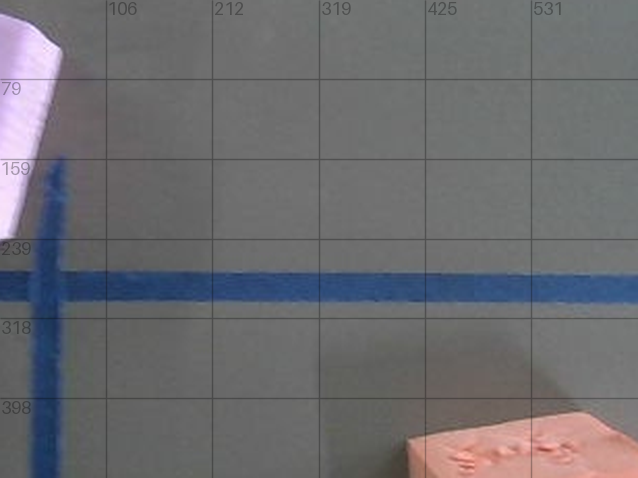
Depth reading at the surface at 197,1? 11.8 inches
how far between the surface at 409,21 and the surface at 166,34 3.0 inches
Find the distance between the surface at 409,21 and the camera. 12.2 inches
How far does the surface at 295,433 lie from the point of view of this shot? 12.3 inches
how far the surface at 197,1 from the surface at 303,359 4.6 inches
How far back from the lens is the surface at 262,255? 12.1 inches
